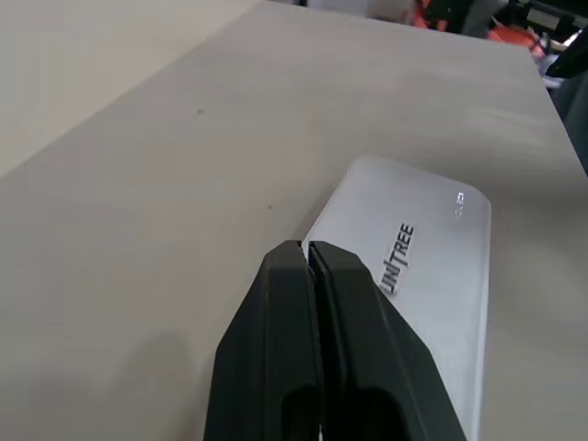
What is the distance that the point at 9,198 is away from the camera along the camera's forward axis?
24.8 centimetres

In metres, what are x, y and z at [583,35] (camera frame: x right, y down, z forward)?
(0.175, -0.112, 0.270)

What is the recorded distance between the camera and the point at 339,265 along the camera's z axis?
79 millimetres

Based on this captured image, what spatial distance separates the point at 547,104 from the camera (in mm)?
482

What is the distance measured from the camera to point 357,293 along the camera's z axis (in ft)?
0.237

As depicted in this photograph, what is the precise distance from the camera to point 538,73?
1.910 feet

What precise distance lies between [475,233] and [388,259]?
62 millimetres

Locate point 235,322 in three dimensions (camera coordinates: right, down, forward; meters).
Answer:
(-0.009, 0.016, 0.069)

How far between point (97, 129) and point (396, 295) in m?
0.259

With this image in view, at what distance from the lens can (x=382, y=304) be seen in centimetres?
7.2

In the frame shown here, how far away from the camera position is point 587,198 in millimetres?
333

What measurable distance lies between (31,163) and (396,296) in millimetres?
247

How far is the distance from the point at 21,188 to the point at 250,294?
243 millimetres

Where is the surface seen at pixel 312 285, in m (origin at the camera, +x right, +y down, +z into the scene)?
(0.003, 0.011, 0.076)

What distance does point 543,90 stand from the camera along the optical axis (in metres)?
0.521

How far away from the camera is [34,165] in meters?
0.277

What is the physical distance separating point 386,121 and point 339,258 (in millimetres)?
332

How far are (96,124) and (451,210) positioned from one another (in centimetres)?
26.2
